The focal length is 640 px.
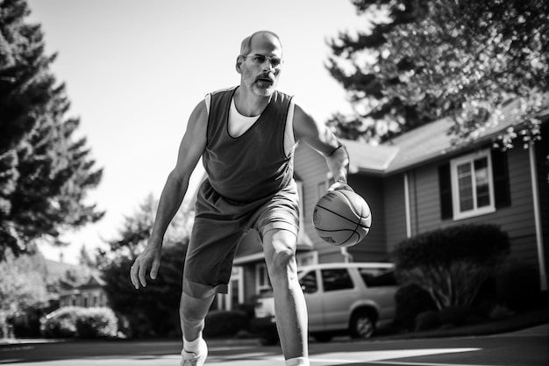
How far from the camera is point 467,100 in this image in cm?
1199

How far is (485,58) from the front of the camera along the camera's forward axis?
11609 mm

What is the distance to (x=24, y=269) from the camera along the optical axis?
4644cm

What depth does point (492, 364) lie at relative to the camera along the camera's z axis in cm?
612

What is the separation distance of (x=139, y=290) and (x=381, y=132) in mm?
18643

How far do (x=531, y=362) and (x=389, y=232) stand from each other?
1574cm

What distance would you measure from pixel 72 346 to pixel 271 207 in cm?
1680

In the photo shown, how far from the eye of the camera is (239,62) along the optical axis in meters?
3.93

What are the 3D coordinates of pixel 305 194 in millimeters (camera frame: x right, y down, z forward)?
(1130, 414, 23281)

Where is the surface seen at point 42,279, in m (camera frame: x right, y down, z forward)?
(-19.08, 7.93, 52.75)

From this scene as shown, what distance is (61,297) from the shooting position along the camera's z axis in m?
61.5

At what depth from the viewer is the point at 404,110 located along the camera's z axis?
3656 cm

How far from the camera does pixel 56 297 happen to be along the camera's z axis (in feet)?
173

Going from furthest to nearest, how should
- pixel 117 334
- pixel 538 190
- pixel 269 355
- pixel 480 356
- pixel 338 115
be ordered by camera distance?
pixel 338 115, pixel 117 334, pixel 538 190, pixel 269 355, pixel 480 356

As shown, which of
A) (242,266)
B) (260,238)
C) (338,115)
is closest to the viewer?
(260,238)

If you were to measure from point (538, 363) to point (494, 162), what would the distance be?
12.1 meters

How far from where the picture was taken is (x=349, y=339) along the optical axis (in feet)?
49.0

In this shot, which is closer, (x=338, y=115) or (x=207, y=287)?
(x=207, y=287)

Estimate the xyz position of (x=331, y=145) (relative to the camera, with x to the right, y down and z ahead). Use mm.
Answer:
(368, -242, 4109)

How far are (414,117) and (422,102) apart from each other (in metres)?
24.1

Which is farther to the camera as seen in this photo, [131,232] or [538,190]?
[131,232]

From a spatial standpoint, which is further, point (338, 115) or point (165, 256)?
point (338, 115)

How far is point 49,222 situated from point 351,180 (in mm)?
13988
